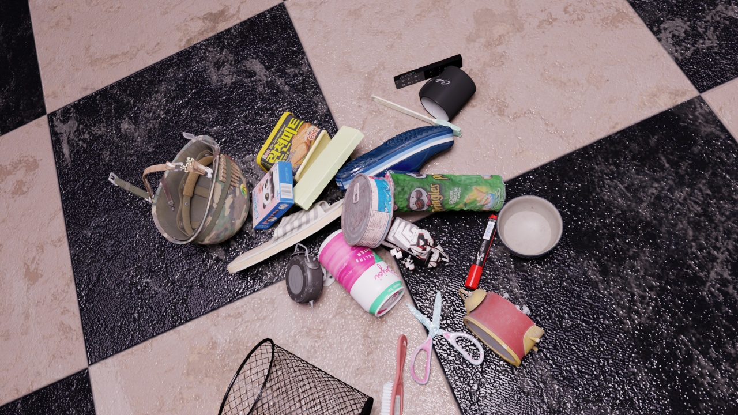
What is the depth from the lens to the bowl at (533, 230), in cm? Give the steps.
Edges: (496, 226), (563, 226)
True span parallel to the image plane ≈ 12.1 cm
Span in pixels = 563 - 496 = 67 px
Focal length ≈ 530 px
Distance from the camera = focal length * true span / span in pixels = 530 * 12.1 / 67 = 95.7 cm
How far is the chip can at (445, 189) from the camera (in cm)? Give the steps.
Edges: (393, 192), (505, 192)
True span parallel to the image plane ≈ 20.7 cm
Span in pixels = 505 - 393 = 112 px
Distance from the camera = focal length * true span / span in pixels = 530 * 20.7 / 112 = 98.0 cm
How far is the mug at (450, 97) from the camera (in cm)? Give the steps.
Edges: (464, 71), (428, 113)
True span parallel to the image plane ≈ 11.3 cm
Span in pixels = sqrt((464 - 428)^2 + (113 - 71)^2) = 55 px
Distance from the camera = focal length * true span / span in pixels = 530 * 11.3 / 55 = 108.9 cm
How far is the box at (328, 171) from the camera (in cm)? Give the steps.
Edges: (355, 128), (296, 204)
True span parallel to the image plane ≈ 19.3 cm
Span in pixels = sqrt((355 - 296)^2 + (204 - 128)^2) = 96 px
Distance from the camera = focal length * true span / span in pixels = 530 * 19.3 / 96 = 106.6 cm
